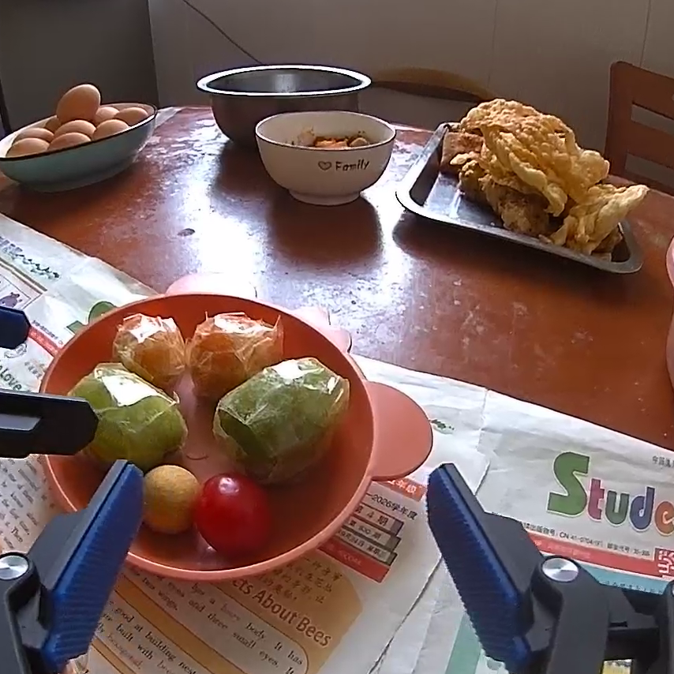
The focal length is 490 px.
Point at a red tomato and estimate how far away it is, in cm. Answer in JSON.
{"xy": [230, 513], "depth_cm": 15.6}
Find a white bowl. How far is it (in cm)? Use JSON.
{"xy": [313, 175], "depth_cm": 34.6}
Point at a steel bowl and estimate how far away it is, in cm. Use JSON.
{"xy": [248, 96], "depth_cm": 41.5}
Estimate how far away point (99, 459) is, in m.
0.18
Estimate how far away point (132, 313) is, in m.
0.24
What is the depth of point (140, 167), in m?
0.47
